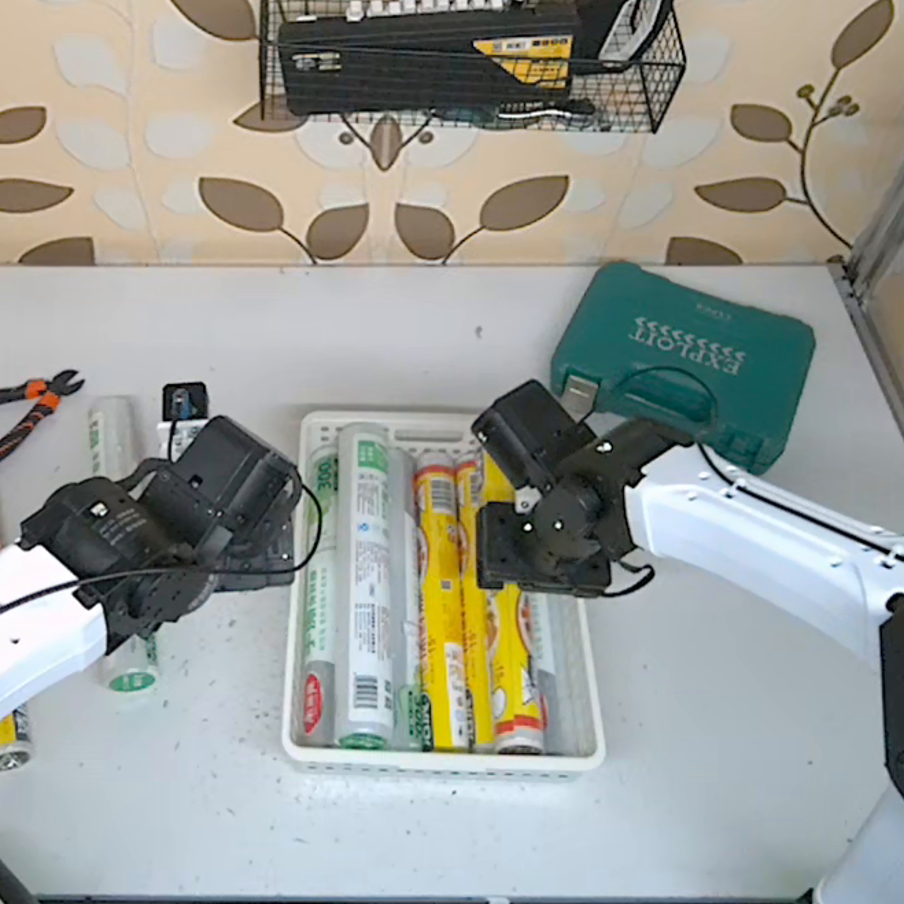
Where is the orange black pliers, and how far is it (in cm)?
(47, 393), 109.5 cm
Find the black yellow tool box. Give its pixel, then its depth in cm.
(531, 41), 82.3 cm
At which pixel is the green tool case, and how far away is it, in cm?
(639, 345), 109.1 cm
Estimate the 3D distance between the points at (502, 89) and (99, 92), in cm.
44.3
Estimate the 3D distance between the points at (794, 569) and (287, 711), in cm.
42.4
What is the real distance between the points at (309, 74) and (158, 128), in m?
0.303
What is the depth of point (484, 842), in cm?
82.3
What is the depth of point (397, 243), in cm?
124.1
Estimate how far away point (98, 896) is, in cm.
80.8
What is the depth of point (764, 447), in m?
1.009
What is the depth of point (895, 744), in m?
0.498
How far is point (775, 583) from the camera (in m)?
0.556
